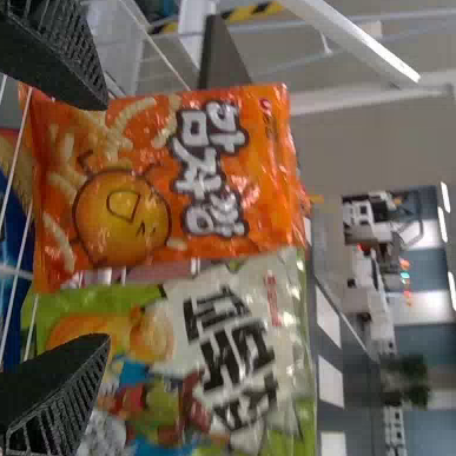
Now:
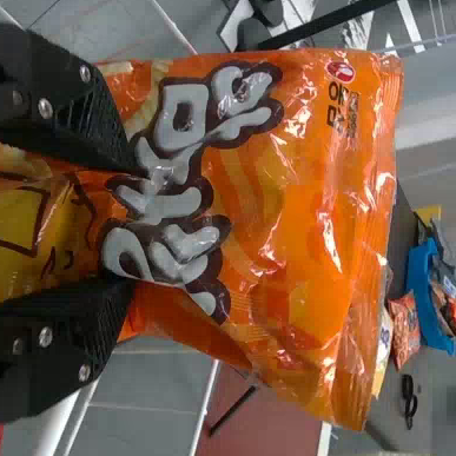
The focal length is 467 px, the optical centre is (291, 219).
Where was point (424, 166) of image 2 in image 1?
[272, 62]
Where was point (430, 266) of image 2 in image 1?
hidden
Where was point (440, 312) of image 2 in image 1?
hidden
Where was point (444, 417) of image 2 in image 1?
hidden
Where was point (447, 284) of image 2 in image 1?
hidden
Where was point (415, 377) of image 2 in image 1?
hidden
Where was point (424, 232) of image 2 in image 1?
hidden
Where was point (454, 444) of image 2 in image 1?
hidden
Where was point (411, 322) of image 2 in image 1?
hidden
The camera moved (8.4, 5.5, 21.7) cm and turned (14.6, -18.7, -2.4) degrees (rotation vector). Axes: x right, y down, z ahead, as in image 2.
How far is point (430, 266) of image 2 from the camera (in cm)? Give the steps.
In image 1: hidden, so can't triangulate
Depth ≈ 136.0 cm
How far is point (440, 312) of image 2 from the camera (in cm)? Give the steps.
In image 1: hidden, so can't triangulate
Depth ≈ 127.9 cm
